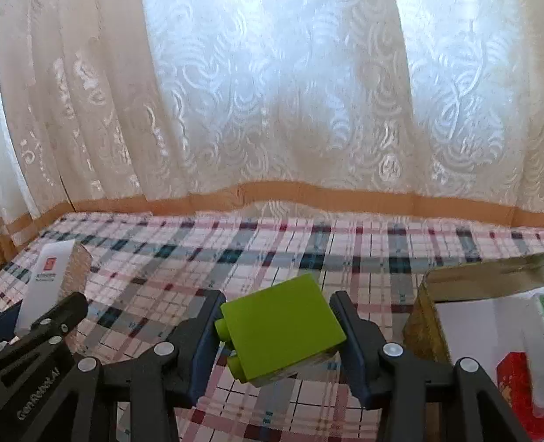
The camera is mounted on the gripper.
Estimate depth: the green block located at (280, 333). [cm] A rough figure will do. That's 9 centimeters.
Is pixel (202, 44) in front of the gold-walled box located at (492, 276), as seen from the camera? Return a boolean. false
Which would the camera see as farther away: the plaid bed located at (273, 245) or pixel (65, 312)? The plaid bed located at (273, 245), I'd say.
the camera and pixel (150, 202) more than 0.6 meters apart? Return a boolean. false
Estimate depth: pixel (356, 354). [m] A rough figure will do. Pixel (356, 354) sits about 0.07 meters away.
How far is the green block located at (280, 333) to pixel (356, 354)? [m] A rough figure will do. My estimate is 0.03 meters.
